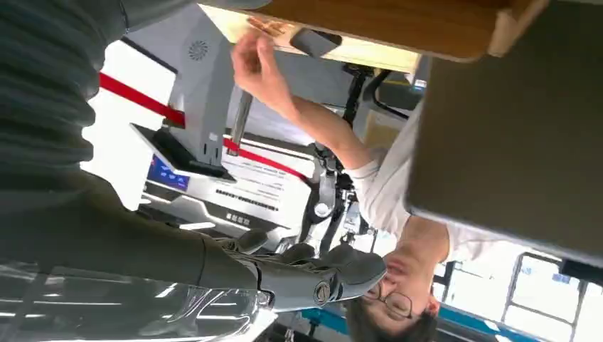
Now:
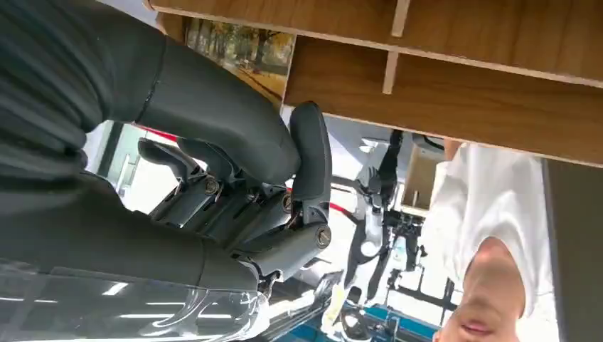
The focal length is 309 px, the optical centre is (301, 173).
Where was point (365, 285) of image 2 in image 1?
[318, 243]
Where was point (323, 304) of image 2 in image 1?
hidden
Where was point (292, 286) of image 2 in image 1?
hidden
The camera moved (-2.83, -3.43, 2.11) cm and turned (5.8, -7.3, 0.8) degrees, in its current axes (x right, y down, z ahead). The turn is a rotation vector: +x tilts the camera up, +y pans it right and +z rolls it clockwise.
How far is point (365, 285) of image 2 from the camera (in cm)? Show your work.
Same point in image 1: (318, 243)
Lens distortion: small
With the camera's turn undone = (318, 243) rotated by (-5.8, 7.3, -0.8) degrees = (360, 278)
Disparity in y = 278 − 285 = -7 px, too small to triangulate
Estimated depth ≈ 178.9 cm
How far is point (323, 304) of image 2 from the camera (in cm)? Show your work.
Same point in image 1: hidden, so can't triangulate
Estimated depth ≈ 518.0 cm
